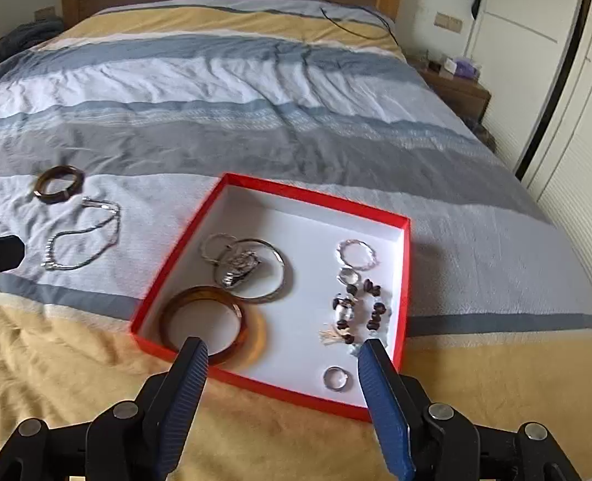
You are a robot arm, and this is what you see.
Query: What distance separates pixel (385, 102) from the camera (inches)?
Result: roughly 28 inches
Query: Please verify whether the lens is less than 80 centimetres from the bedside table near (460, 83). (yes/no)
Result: no
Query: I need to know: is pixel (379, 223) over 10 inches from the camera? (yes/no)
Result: yes
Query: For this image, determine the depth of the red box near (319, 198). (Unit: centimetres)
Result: roughly 35 centimetres
